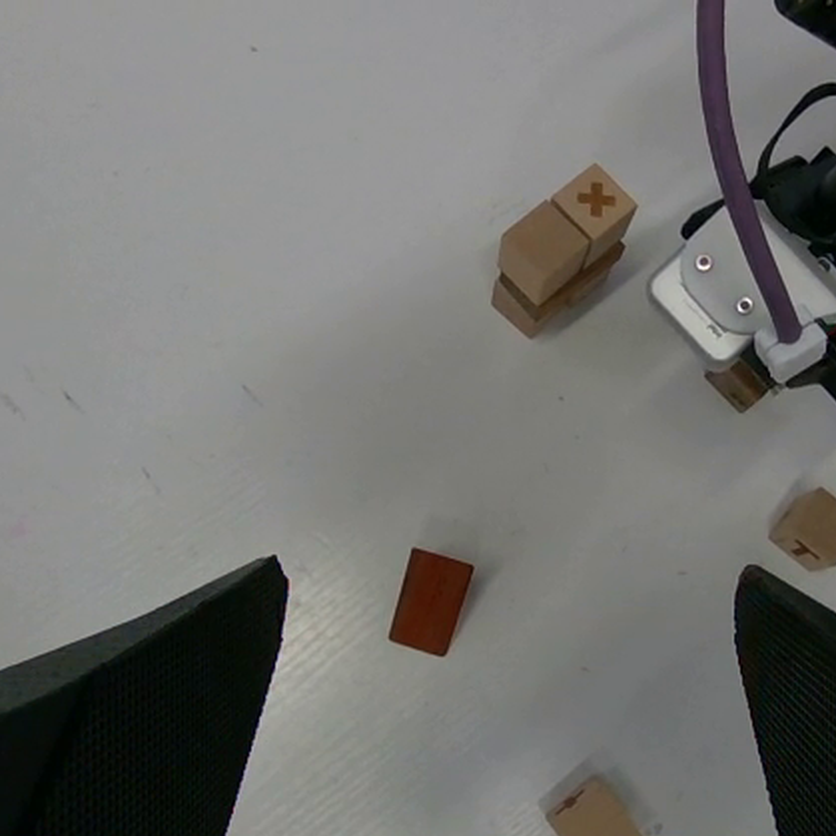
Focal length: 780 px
1. Is the small dark-brown rectangular wooden block located at (433, 589) right of the gripper or left of it? Answer in a sentence.
The small dark-brown rectangular wooden block located at (433, 589) lies to the gripper's left.
2. In the direction the fingers point, how far is the small dark-brown rectangular wooden block located at (433, 589) ahead of the jaws? Answer in a sentence.
Moving straight along its axis, the tool tip reaches the level of the small dark-brown rectangular wooden block located at (433, 589) after 113 mm.
